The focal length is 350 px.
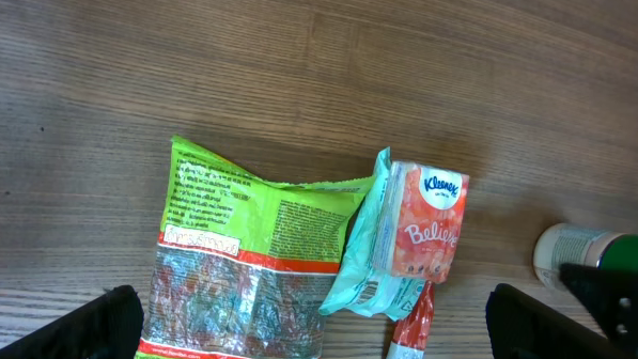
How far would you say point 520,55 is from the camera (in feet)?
1.049

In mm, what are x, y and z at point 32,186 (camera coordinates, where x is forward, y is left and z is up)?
(218, 183, -4)

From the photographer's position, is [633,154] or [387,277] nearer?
[387,277]

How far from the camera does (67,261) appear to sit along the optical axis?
0.741 feet

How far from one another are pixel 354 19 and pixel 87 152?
216 millimetres

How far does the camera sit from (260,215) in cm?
23.0

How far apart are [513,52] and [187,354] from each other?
0.365m

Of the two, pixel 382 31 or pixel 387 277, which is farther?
pixel 382 31

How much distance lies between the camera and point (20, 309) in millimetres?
219

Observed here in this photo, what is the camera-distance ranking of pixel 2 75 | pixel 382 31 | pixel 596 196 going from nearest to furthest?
pixel 2 75 → pixel 382 31 → pixel 596 196

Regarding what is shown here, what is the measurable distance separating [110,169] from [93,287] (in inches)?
3.19

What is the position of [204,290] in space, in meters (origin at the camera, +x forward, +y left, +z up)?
(0.230, 0.076, -0.074)

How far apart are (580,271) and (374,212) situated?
0.602 ft

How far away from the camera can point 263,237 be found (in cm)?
23.1

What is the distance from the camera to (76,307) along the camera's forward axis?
0.228 metres

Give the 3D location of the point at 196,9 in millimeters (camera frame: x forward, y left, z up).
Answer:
(242, 86, 119)

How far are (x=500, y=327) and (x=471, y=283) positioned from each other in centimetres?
25.1

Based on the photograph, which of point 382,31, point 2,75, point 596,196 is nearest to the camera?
point 2,75

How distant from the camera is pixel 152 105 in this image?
23.6cm

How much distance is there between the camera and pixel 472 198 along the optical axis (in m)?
0.311

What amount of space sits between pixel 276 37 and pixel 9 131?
18.4 cm

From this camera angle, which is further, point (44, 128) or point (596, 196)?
point (596, 196)

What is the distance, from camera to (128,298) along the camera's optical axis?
0.089 m
